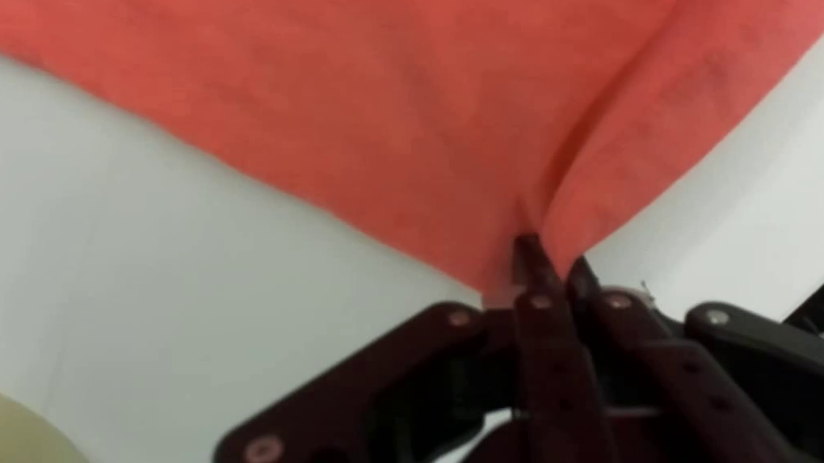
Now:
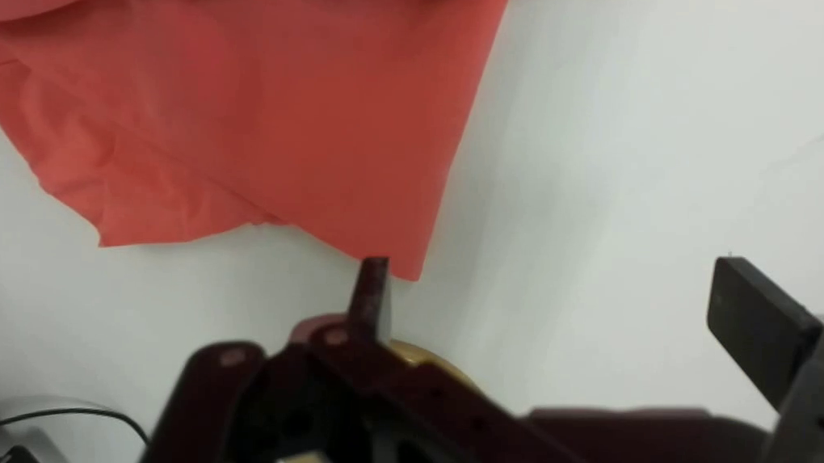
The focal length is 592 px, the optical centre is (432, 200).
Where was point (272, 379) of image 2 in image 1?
on the gripper
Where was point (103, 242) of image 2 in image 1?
out of view
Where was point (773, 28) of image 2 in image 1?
out of view
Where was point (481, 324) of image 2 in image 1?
out of view
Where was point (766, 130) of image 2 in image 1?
out of view
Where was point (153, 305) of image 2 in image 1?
out of view
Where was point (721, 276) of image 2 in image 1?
on the gripper
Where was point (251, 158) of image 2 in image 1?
out of view
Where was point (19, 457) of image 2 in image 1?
out of view
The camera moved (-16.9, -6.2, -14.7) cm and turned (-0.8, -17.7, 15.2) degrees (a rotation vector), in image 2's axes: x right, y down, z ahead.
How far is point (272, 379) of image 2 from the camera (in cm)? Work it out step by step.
Match in image 1: it moves with the camera, so can't triangulate
Depth by eye ≈ 11.0 cm
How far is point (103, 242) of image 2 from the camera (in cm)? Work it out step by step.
Match in image 1: out of view, so can't triangulate
Depth by eye ≈ 35.3 cm
